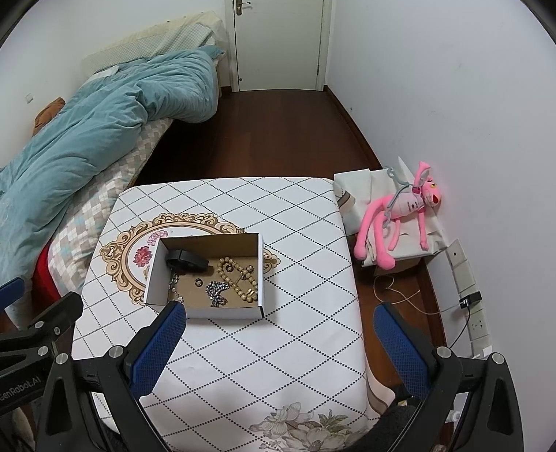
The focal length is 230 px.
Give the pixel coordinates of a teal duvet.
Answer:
[98, 129]

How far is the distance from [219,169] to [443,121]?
1122 millimetres

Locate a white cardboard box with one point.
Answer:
(258, 267)

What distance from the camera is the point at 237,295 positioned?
0.357 metres

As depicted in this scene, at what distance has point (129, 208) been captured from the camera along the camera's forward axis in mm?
473

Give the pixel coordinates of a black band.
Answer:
[187,263]

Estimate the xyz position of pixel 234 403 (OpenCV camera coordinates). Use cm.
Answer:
(-6.5, 25.9, 25.2)

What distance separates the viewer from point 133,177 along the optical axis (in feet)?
1.961

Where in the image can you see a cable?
[468, 319]

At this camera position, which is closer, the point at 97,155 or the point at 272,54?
the point at 97,155

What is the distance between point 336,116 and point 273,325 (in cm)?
176.9

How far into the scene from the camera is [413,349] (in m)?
0.064

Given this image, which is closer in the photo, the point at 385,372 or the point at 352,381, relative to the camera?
the point at 352,381

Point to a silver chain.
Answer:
[216, 292]

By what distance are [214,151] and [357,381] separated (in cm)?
136.9

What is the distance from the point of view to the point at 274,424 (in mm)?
232

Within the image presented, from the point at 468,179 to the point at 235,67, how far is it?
82.83 inches

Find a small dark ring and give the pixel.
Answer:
(199, 282)

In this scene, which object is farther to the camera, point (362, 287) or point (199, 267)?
point (362, 287)

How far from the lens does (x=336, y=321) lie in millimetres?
332

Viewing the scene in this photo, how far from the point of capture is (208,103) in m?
1.129

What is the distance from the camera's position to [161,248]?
0.348 metres

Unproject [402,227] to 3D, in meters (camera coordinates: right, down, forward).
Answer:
(0.464, 0.001, 0.756)
